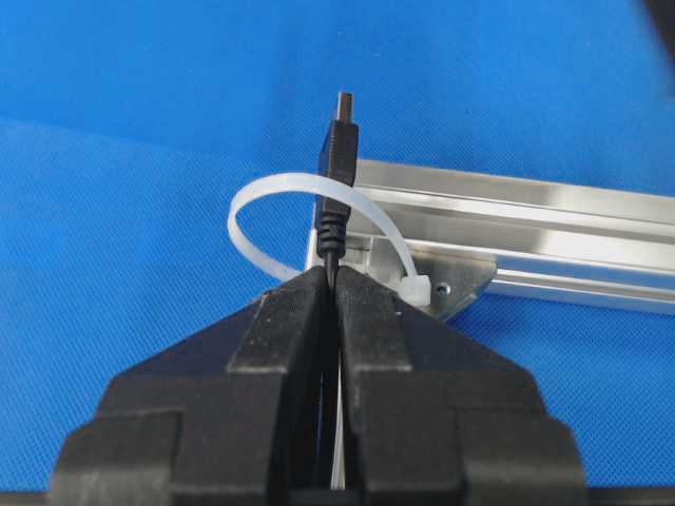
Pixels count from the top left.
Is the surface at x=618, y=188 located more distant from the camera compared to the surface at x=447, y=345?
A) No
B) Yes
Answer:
B) Yes
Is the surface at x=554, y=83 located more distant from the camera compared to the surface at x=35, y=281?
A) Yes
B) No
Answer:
A) Yes
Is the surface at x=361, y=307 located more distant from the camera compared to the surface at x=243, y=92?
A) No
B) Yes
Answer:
A) No
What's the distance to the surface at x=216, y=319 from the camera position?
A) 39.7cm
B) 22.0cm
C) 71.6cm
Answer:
B) 22.0cm
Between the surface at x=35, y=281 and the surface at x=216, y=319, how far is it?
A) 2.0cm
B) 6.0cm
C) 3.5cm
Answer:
B) 6.0cm
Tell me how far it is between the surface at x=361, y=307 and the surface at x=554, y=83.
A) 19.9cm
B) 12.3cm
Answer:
A) 19.9cm
